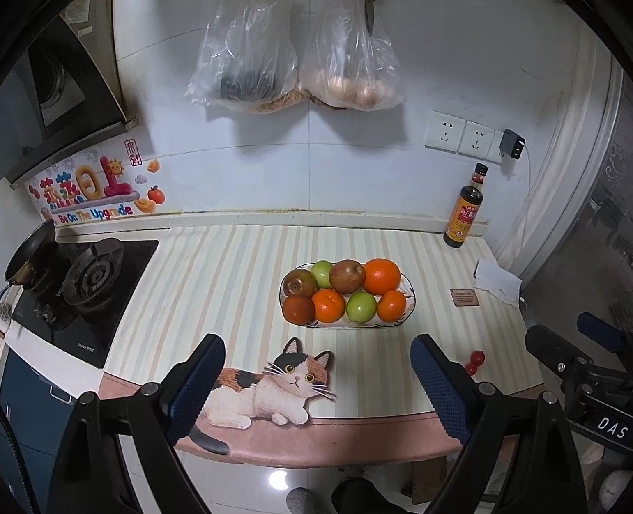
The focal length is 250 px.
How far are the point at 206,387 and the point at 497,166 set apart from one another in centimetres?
73.1

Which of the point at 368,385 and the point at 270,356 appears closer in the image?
the point at 368,385

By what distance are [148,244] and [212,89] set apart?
0.503 metres

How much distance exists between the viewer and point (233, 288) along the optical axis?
528mm

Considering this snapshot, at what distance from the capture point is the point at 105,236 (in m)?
0.652

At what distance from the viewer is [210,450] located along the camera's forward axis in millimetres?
294

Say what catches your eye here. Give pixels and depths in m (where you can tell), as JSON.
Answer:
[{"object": "gas stove", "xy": [93, 274]}, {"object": "pan", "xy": [29, 253]}, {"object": "dark sauce bottle", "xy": [465, 208], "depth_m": 0.544}, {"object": "oval patterned plate", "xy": [409, 303], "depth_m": 0.482}]

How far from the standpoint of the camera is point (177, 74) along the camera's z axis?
36.9 centimetres

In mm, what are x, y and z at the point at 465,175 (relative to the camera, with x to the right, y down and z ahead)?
(381, -212, 544)

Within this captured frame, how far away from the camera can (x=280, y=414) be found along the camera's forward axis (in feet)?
1.151

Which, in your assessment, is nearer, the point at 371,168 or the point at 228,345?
the point at 228,345

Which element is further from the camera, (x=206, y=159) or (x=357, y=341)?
(x=206, y=159)

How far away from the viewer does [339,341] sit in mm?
448

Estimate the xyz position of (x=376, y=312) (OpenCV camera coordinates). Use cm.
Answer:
(11.2, 10.2, 45.1)

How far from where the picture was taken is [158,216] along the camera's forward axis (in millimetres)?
648

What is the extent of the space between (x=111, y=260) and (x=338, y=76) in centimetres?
70.1

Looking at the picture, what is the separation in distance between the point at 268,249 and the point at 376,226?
29.1 centimetres

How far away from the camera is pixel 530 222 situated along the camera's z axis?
48.3 cm
